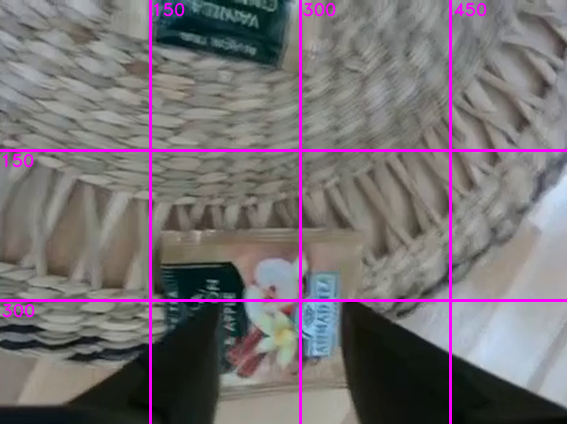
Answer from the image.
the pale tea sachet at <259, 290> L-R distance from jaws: left 0.4 centimetres
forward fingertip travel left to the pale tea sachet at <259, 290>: 5.8 centimetres
